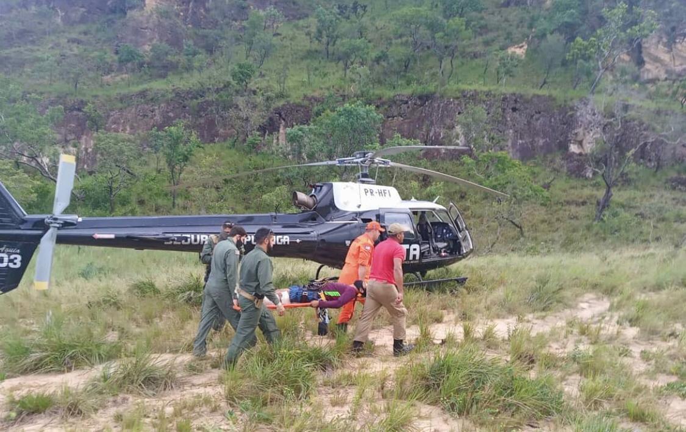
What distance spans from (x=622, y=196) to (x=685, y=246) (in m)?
14.6

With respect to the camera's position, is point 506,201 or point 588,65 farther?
point 588,65

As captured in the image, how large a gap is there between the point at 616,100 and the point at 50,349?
3858cm

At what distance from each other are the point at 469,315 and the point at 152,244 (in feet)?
18.2

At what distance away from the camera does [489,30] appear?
154 feet

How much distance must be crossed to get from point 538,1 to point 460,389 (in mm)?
53509

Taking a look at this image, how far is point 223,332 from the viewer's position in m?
6.96

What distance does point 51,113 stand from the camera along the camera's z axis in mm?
31500

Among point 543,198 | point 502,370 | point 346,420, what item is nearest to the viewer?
point 346,420

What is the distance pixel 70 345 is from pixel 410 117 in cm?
3428

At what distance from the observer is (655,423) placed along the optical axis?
471 cm

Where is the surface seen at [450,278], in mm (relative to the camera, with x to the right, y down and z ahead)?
(2327, 1349, 10297)

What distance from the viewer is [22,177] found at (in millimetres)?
23484

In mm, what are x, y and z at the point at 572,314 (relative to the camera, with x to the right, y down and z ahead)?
(4255, 1817, 8789)

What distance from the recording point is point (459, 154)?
120 feet

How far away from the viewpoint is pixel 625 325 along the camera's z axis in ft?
26.5

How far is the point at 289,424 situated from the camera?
4.33 meters

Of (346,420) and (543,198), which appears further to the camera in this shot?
(543,198)

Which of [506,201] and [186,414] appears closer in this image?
[186,414]

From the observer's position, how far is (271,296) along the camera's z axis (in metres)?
5.37

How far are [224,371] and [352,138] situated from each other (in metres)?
23.8

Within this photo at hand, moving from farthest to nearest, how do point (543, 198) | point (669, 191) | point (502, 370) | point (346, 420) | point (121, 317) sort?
point (669, 191), point (543, 198), point (121, 317), point (502, 370), point (346, 420)

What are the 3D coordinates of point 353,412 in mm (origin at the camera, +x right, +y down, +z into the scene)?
(101, 1912, 4609)
